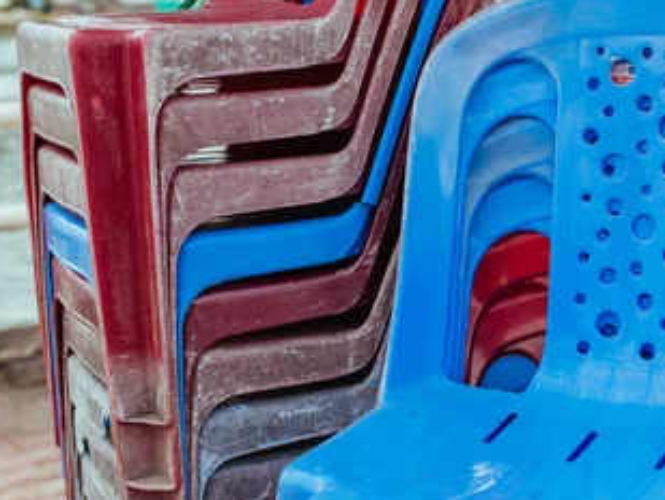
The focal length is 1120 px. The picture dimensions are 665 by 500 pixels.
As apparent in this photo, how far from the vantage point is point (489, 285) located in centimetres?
144

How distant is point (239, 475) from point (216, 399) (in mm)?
108

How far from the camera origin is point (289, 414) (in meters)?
1.44

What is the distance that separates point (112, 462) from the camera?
4.63 ft

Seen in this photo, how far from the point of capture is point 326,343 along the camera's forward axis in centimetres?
144

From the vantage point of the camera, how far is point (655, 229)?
1.31m

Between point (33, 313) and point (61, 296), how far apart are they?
402 centimetres

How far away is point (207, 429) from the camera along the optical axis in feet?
4.51

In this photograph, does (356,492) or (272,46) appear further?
(272,46)

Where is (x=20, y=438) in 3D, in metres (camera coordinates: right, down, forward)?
(-0.99, 0.60, 3.69)

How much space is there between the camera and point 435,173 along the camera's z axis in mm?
1393

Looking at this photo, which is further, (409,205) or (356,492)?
(409,205)

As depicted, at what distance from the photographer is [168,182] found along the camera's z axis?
1.30 meters

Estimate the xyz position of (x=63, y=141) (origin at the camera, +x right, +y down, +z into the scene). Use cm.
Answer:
(-32, -13, 138)

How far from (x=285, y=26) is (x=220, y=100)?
0.41 ft

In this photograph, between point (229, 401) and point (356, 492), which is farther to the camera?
point (229, 401)

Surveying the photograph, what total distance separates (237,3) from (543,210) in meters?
0.56

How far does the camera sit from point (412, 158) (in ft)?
4.61

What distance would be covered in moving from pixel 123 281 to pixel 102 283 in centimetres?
2

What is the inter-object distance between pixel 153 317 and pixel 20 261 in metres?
7.20

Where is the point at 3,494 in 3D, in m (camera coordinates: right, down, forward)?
(-0.93, 0.70, 3.30)
